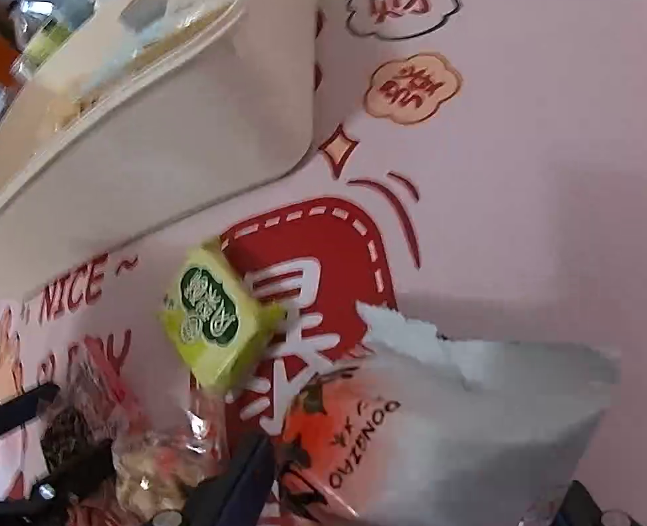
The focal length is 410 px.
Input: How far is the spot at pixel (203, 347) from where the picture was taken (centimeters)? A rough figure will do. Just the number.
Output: 15
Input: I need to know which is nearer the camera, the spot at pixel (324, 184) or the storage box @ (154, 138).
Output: storage box @ (154, 138)
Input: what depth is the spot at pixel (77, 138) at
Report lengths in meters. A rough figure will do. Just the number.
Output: 0.14
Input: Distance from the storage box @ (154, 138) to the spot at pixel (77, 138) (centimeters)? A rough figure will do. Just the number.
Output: 4
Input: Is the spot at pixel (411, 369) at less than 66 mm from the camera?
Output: No.
